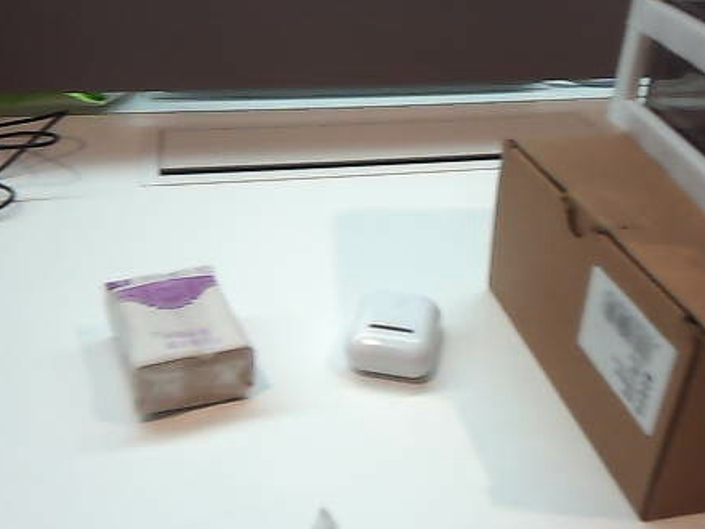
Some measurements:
<question>Please tell me the depth of the white-and-purple block @ (175, 339) as seen from the camera.
a) 31.9 centimetres
b) 61.3 centimetres
c) 117.8 centimetres</question>
<answer>a) 31.9 centimetres</answer>
<question>Estimate, in the real 3D scene, the distance from the small white gadget @ (394, 335) to the white-and-purple block @ (175, 339).
a) 17.7 centimetres
b) 9.8 centimetres</question>
<answer>b) 9.8 centimetres</answer>
<question>What would you say the width of the white-and-purple block @ (175, 339) is?
a) 5.2 centimetres
b) 9.5 centimetres
c) 2.8 centimetres</question>
<answer>a) 5.2 centimetres</answer>
